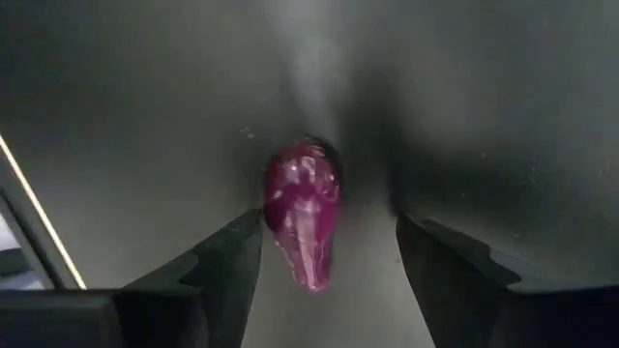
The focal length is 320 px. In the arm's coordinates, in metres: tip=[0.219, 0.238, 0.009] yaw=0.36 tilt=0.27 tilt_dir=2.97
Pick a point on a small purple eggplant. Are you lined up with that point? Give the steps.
Small purple eggplant: at (302, 213)
Going straight down, the gripper lands at: (337, 224)
Error right in the image ≈ -0.010 m
Error up in the image ≈ 0.007 m
Image right, in the arm's axes = (cos(yaw), sin(yaw)) = (cos(0.36), sin(0.36)) = (0.936, 0.352)
Image up, in the arm's axes = (-sin(yaw), cos(yaw)) = (-0.352, 0.936)
Move = error right · image right + error up · image up = -0.010 · (0.936, 0.352) + 0.007 · (-0.352, 0.936) = (-0.012, 0.003) m
Goal = tip + move = (0.219, 0.238) + (-0.012, 0.003) = (0.207, 0.241) m
Length of the move = √((-0.012)² + 0.003²) = 0.012 m
Lined up (within 0.02 m)? 0.012 < 0.02, so yes
